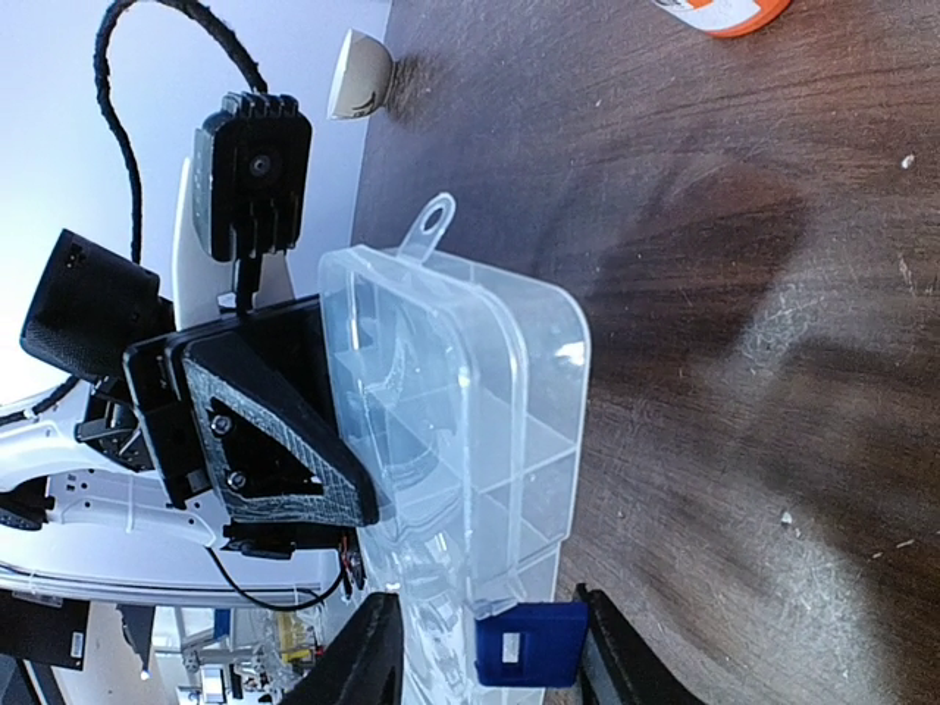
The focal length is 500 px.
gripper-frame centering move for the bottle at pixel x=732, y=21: 71 millimeters to the right / 130 millimeters up
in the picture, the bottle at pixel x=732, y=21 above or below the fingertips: above
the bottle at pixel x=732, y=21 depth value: 108 millimeters
